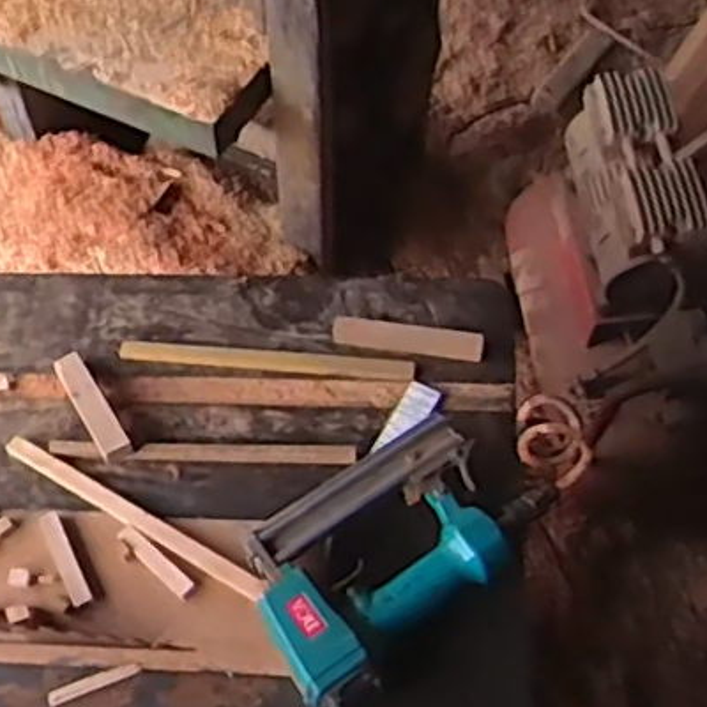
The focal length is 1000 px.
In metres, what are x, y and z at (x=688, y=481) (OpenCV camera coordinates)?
(0.438, 0.168, 1.337)

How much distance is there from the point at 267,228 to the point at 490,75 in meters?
0.792

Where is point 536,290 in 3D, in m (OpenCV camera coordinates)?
(0.285, -0.098, 1.575)

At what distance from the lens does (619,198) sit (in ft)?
4.156

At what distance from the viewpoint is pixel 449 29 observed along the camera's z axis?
2350mm

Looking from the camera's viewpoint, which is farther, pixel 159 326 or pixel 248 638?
pixel 159 326

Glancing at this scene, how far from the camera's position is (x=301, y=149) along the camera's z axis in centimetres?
143.4

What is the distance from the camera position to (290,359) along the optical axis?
95.1 cm

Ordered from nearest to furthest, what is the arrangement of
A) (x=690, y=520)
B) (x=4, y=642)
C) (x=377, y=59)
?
1. (x=4, y=642)
2. (x=690, y=520)
3. (x=377, y=59)

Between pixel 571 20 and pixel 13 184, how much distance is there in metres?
1.359

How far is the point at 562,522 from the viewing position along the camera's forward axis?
4.997 ft

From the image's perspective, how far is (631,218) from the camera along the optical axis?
1.235 meters

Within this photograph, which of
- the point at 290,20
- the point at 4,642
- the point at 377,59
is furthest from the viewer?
the point at 377,59

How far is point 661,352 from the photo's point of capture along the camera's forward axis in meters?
1.220

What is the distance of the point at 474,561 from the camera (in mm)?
801

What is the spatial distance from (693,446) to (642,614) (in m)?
0.329

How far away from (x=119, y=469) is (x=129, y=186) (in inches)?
36.09

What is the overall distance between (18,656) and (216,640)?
0.163 m

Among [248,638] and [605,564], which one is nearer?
[248,638]

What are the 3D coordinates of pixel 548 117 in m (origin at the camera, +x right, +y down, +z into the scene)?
(0.389, -0.471, 2.016)

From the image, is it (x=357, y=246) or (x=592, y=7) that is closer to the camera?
(x=357, y=246)

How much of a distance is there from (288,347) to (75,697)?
36.6 cm

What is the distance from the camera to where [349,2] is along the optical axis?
1373 mm
